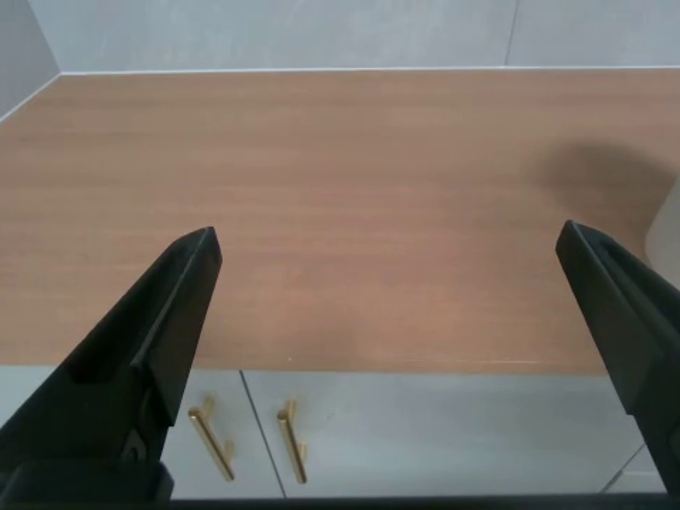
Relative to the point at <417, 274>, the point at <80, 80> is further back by 372 mm.
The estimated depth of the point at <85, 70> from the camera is 835 mm.
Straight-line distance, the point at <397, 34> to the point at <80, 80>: 548 mm.
